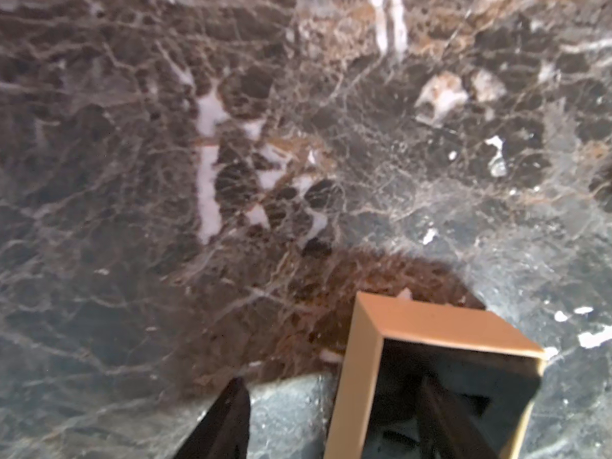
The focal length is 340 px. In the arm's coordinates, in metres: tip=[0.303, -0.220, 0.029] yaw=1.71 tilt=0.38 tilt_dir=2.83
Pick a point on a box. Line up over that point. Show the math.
Box: at (408, 326)
Going straight down, the gripper lands at: (322, 364)
Offset right in the picture ≈ 0.020 m
Offset up in the picture ≈ 0.019 m
Picture right, in the arm's axes = (cos(yaw), sin(yaw)) = (cos(1.71), sin(1.71)) = (-0.139, 0.990)
Picture up, in the arm's axes = (-sin(yaw), cos(yaw)) = (-0.990, -0.139)
Move = offset right * picture right + offset up * picture up = 0.020 * (-0.139, 0.990) + 0.019 * (-0.990, -0.139) = (-0.022, 0.017) m
New position = tip + move = (0.303, -0.220) + (-0.022, 0.017) = (0.281, -0.203) m
Distance to move = sqrt((-0.022)^2 + 0.017^2) = 0.028 m
Lined up to begin with (within 0.02 m)? 0.028 >= 0.02, so no
